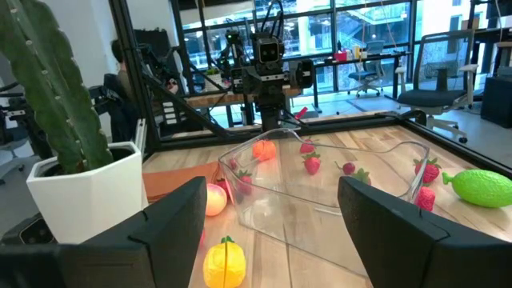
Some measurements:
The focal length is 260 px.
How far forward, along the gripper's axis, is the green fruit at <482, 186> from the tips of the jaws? 219 millimetres
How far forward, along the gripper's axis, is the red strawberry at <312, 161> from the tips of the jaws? 333 millimetres
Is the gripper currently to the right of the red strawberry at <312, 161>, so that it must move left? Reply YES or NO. NO
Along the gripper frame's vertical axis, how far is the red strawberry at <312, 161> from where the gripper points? Down 138 millimetres
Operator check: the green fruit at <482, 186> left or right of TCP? Right
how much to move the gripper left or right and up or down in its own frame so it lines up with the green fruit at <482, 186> Right 304 millimetres, down 125 millimetres
